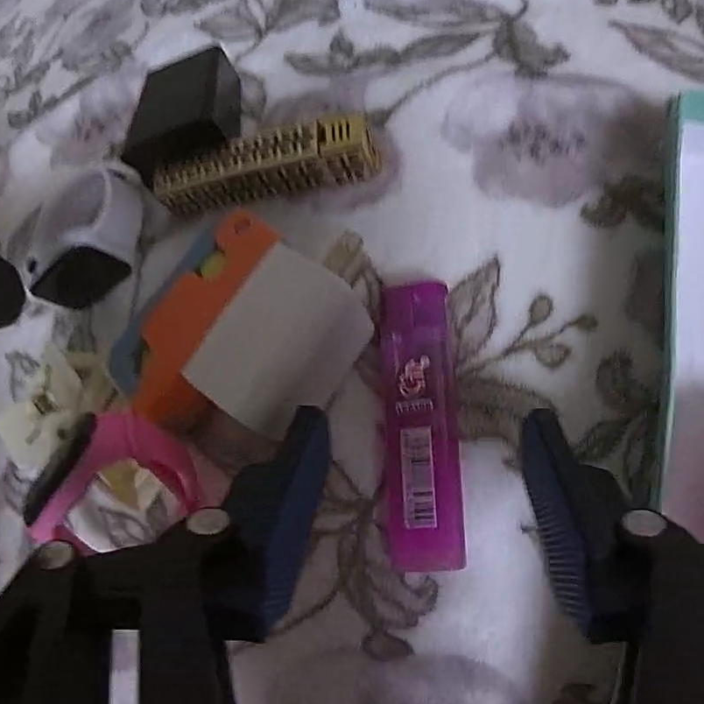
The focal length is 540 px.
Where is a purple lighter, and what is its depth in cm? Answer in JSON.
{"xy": [424, 423], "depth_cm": 13.3}
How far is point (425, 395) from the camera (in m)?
0.136
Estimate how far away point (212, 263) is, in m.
0.153
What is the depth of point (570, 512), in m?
0.080
